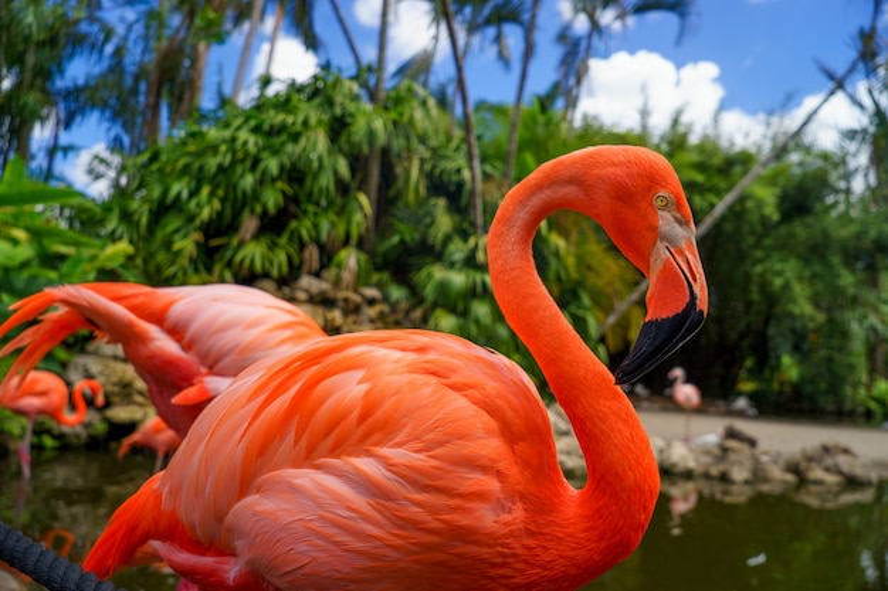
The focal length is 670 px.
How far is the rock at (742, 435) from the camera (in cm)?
689.8
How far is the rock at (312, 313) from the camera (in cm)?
608.0
